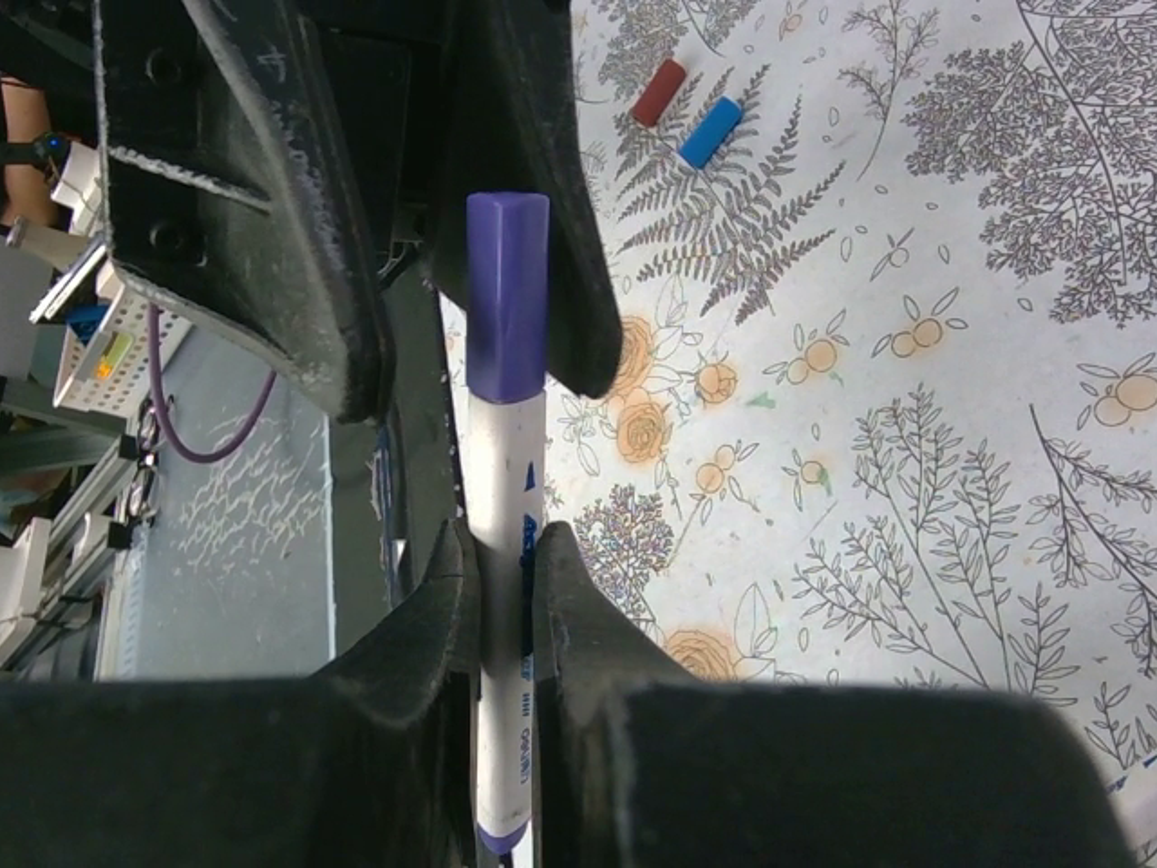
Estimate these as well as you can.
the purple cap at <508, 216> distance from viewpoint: 4 in
